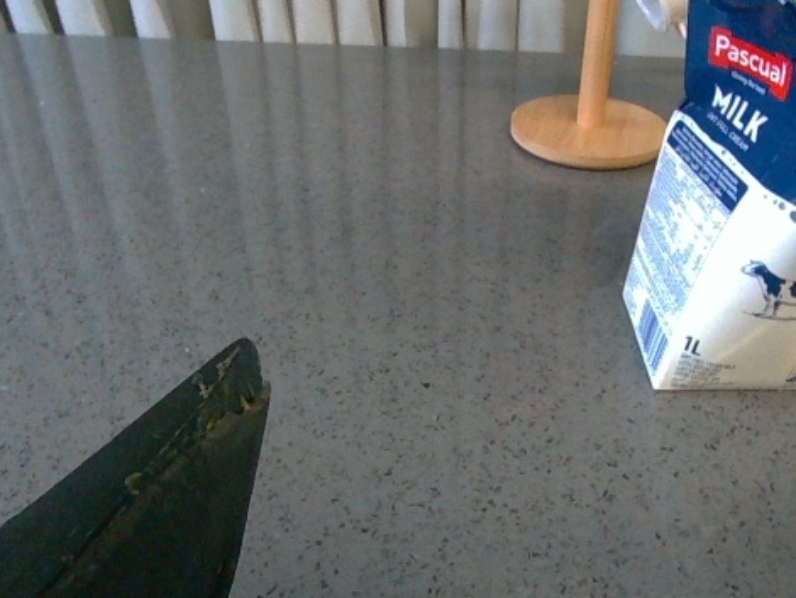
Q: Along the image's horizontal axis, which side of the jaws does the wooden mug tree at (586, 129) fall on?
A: Right
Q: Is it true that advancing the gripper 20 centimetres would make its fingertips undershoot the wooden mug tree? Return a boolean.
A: True
